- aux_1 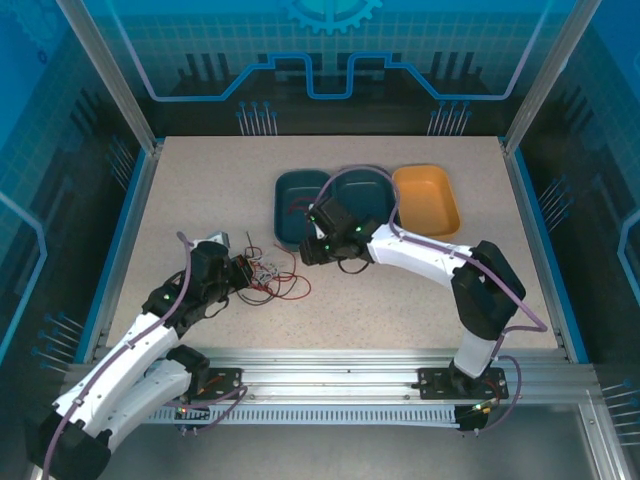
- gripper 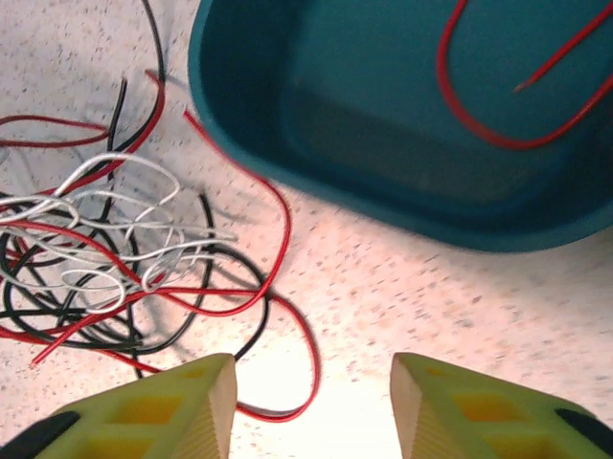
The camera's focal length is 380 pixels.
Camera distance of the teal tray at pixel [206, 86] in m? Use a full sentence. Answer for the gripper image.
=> The distance between the lens and the teal tray at pixel [206, 86] is 0.145 metres.
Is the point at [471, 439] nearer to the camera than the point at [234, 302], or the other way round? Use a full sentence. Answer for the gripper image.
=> Of the two, the point at [234, 302] and the point at [471, 439], the one nearest the camera is the point at [471, 439].
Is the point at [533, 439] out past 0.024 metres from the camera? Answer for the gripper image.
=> yes
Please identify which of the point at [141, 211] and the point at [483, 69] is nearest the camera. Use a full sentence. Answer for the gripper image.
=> Of the two, the point at [141, 211] and the point at [483, 69], the one nearest the camera is the point at [483, 69].
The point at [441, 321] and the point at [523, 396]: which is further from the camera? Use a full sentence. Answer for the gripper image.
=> Looking at the point at [441, 321] and the point at [523, 396], the one further back is the point at [441, 321].
